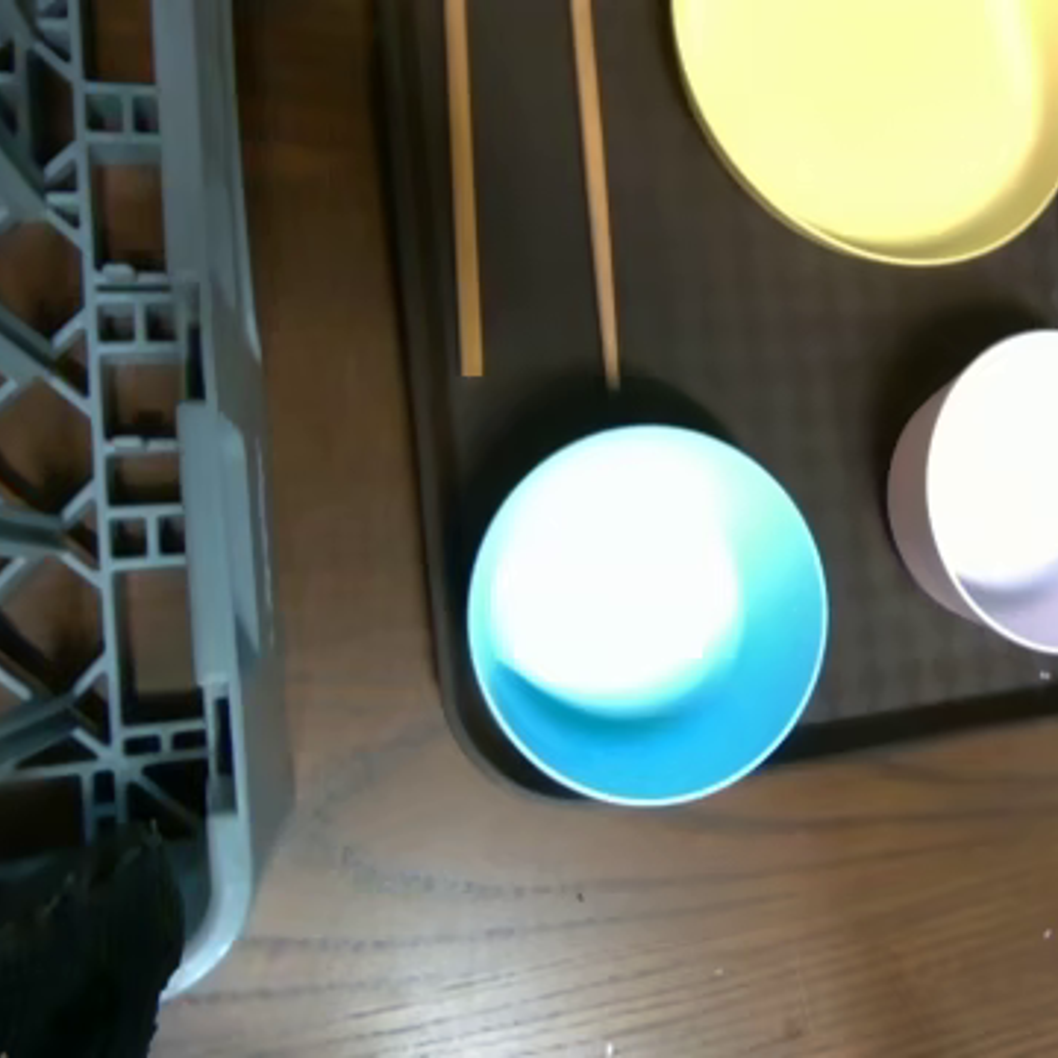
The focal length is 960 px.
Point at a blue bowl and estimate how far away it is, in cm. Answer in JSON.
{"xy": [656, 750], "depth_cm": 32.6}
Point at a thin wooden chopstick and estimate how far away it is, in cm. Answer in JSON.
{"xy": [592, 148], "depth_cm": 35.3}
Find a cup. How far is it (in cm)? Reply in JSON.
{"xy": [1041, 465], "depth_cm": 38.6}
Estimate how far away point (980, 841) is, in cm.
38.7
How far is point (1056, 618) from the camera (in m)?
0.38
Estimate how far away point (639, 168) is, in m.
0.36
